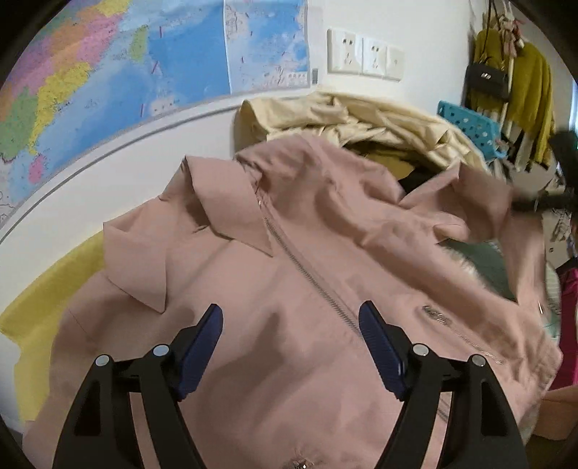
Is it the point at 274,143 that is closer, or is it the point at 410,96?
the point at 274,143

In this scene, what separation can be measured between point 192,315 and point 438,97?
84.9cm

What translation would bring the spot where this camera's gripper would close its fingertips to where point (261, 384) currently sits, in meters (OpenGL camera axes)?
(-0.020, -0.067, -0.015)

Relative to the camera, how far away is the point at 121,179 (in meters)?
0.208

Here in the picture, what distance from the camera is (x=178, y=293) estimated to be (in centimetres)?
18.6

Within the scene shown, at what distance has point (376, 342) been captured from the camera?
86mm

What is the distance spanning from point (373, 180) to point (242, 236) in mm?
161

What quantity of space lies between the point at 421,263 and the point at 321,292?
0.347 ft

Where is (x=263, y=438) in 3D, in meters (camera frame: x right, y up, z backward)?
(-0.018, -0.134, -0.115)

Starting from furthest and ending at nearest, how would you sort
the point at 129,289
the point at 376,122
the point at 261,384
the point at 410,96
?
the point at 410,96, the point at 376,122, the point at 129,289, the point at 261,384

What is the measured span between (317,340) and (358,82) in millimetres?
420

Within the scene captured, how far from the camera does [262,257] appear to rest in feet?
0.736

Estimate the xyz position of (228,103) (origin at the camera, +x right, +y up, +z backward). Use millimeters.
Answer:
(-78, 186, -235)

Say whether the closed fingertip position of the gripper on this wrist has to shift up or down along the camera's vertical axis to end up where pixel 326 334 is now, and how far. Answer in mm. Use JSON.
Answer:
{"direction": "down", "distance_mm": 39}

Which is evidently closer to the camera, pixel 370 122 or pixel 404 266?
pixel 404 266

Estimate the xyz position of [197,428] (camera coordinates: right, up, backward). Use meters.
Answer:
(-0.069, -0.134, -0.116)

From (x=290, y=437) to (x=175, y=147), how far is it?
0.318 meters

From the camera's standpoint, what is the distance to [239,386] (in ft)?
0.468

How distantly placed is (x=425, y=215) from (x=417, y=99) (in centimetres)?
45.5

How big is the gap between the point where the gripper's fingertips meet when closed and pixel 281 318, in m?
0.064

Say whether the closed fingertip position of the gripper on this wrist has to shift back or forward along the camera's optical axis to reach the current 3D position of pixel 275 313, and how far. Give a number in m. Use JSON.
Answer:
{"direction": "forward", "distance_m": 0.060}

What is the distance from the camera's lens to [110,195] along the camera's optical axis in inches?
8.24

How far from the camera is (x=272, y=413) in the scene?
0.127 metres

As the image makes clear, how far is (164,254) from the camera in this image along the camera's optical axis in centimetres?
21.2

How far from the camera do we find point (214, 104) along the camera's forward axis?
225 mm

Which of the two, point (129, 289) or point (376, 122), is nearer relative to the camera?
point (129, 289)

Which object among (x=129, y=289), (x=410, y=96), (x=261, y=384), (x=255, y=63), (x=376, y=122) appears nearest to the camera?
(x=261, y=384)
